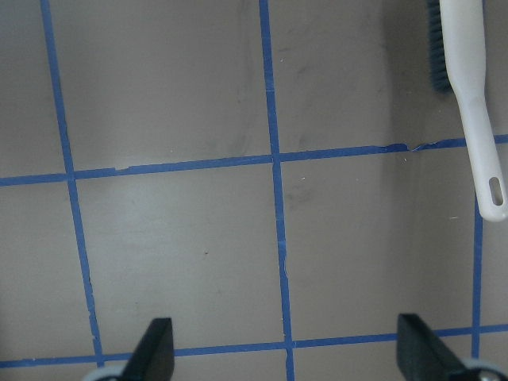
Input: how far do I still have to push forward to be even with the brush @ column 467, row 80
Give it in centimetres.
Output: That'd be 21.8 cm.
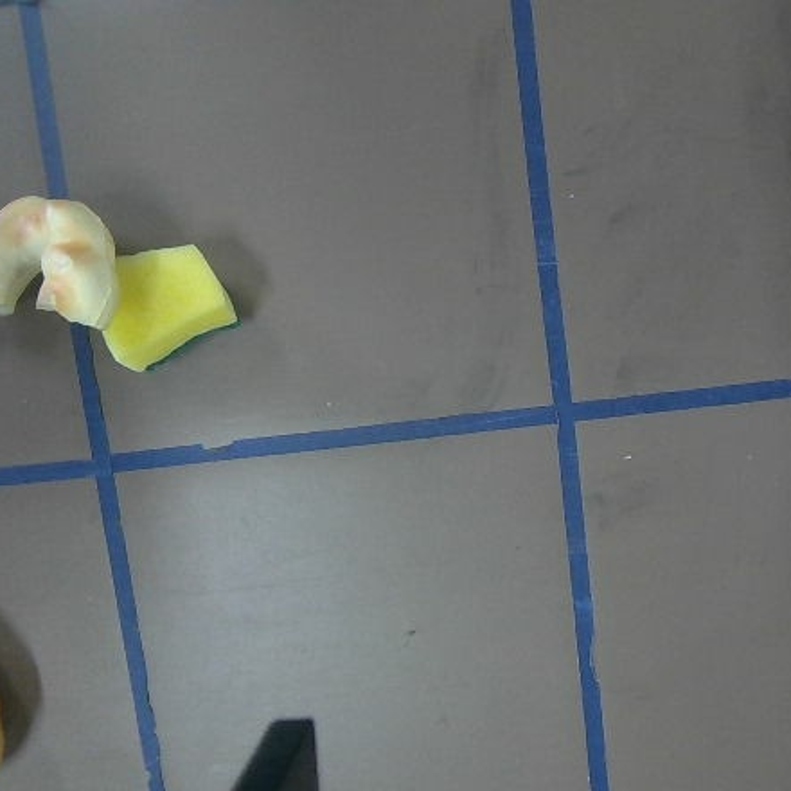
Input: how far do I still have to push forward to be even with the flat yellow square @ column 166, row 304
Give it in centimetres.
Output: That'd be 25.6 cm.
